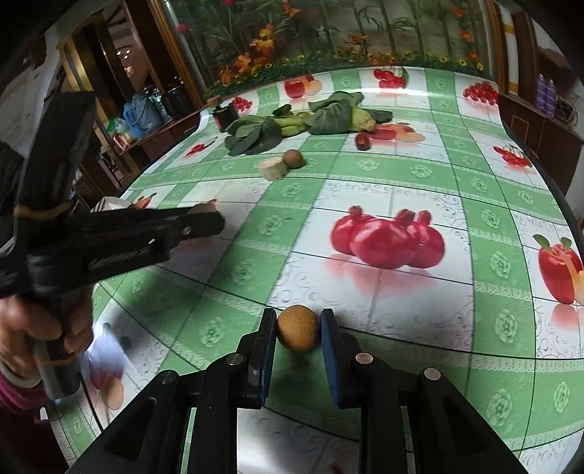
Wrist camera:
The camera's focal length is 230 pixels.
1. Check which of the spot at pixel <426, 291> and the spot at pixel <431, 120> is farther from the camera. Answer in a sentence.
Of the pair the spot at pixel <426, 291> and the spot at pixel <431, 120>, the one farther out is the spot at pixel <431, 120>.
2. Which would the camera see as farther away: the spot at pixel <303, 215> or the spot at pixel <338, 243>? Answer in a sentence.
Ranking the spot at pixel <303, 215> and the spot at pixel <338, 243> by depth, the farther comes out as the spot at pixel <303, 215>.
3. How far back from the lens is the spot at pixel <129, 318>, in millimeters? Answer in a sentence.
As far as I can tell, the spot at pixel <129, 318> is 173 mm from the camera.
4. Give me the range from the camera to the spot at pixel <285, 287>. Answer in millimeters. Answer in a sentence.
The z-distance from the camera to the spot at pixel <285, 287> is 154 mm.
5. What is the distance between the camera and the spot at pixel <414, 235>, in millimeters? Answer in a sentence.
In this image, the depth of the spot at pixel <414, 235> is roughly 151 mm.
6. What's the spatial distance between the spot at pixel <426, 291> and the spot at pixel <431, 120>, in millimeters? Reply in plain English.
Straight-line distance, the spot at pixel <426, 291> to the spot at pixel <431, 120>: 324 mm.
